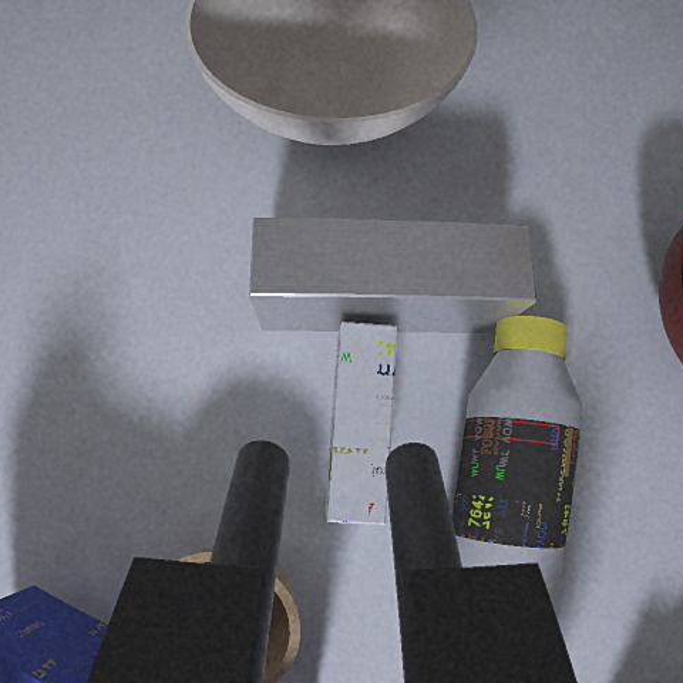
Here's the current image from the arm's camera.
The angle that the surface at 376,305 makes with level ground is 90 deg.
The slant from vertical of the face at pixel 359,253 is 90 deg.
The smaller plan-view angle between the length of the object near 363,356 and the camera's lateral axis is 86 deg.
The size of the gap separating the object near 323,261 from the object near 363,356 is 4 mm.
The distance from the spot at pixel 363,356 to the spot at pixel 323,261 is 38 mm.
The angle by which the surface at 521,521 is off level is 11 deg.
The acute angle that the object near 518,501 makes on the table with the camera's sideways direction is 81 deg.
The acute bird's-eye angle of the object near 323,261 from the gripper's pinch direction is 1 deg.
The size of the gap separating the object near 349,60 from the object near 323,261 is 34 mm.
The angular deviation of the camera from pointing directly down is 13 deg.
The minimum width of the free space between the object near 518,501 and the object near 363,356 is 27 mm.
